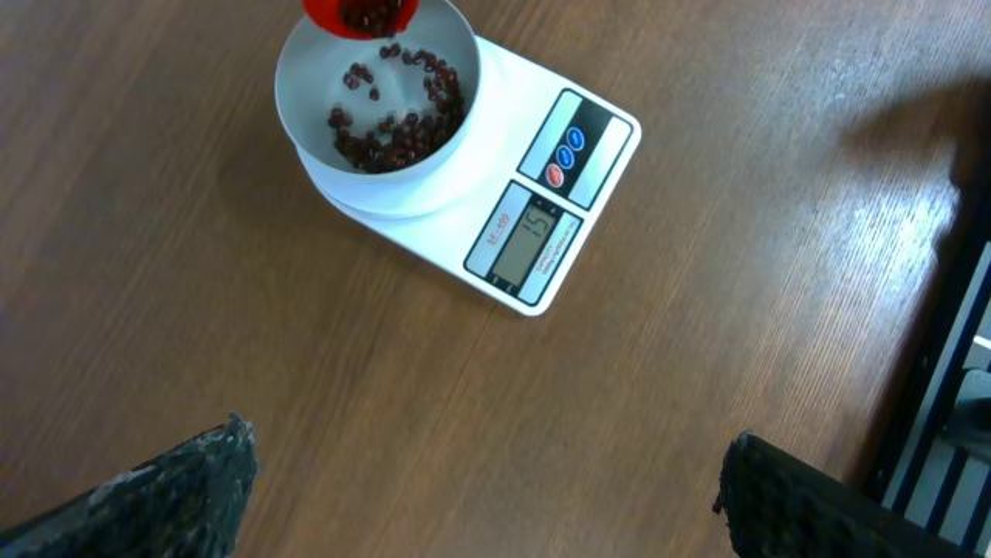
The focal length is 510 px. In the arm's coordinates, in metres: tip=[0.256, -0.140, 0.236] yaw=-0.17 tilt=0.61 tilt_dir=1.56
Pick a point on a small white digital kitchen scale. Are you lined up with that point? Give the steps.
Small white digital kitchen scale: pixel (545, 205)
Where the gripper would land if lowered vertically: (534, 385)
Gap right in the image ≈ 0.008 m
Gap up in the image ≈ 0.119 m
Image right, in the arm's axes = (cos(yaw), sin(yaw)) = (cos(-0.17), sin(-0.17)) = (0.986, -0.169)
Image up, in the arm's axes = (-sin(yaw), cos(yaw)) = (0.169, 0.986)
Move = gap right · image right + gap up · image up = 0.008 · (0.986, -0.169) + 0.119 · (0.169, 0.986) = (0.028, 0.116) m
New position = tip + move = (0.256, -0.140) + (0.028, 0.116) = (0.284, -0.024) m
Length of the move = √(0.028² + 0.116²) = 0.119 m
Lined up (within 0.02 m)? 0.119 ≥ 0.02, so no
